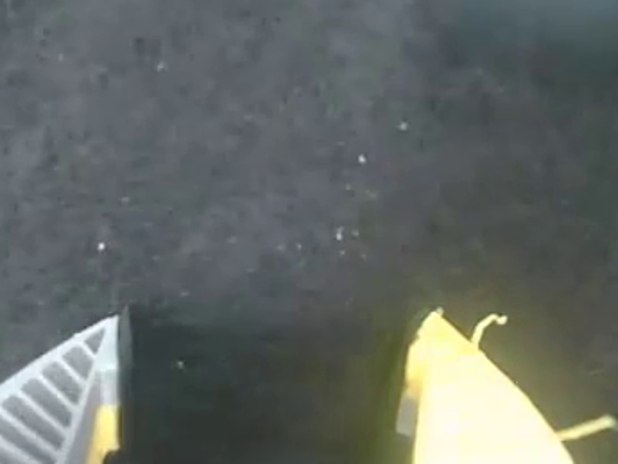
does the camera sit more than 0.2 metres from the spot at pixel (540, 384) no
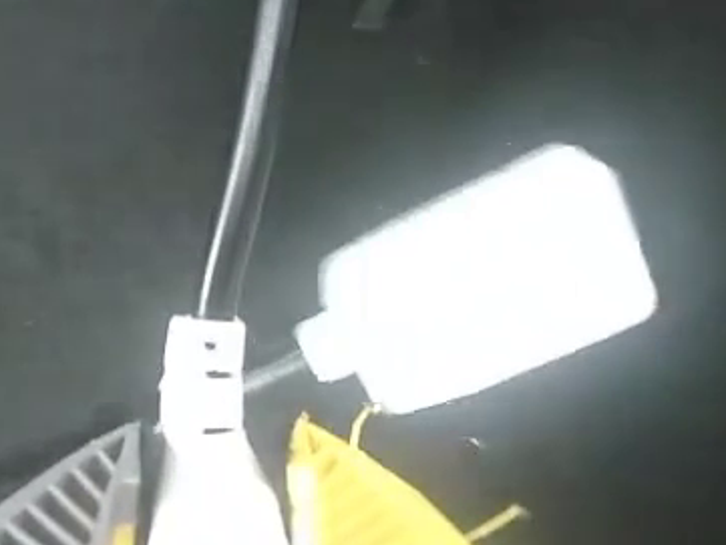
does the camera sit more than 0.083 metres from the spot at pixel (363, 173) yes
